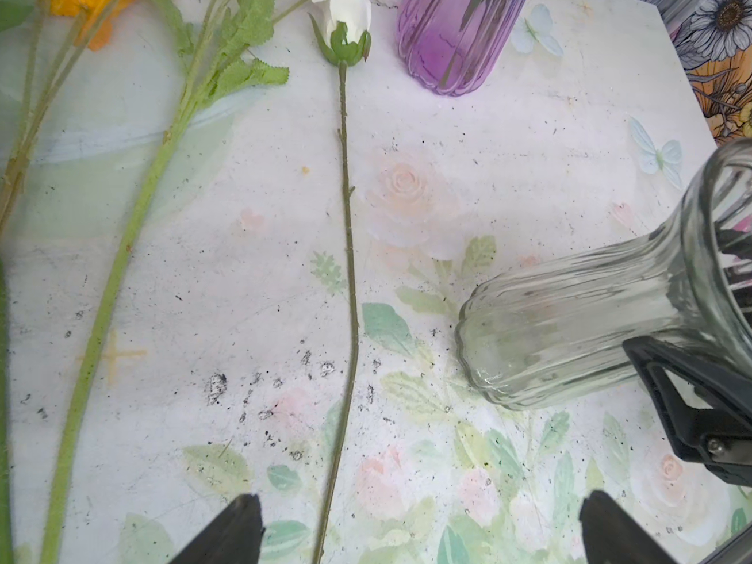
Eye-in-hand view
> Looking at this photo, which side of the vase near (462, 1) holds the smooth stem near (347, 190), right or left?
left
> If you stood facing the lens, would the smooth stem near (347, 190) be on your right compared to the vase near (462, 1)?
yes
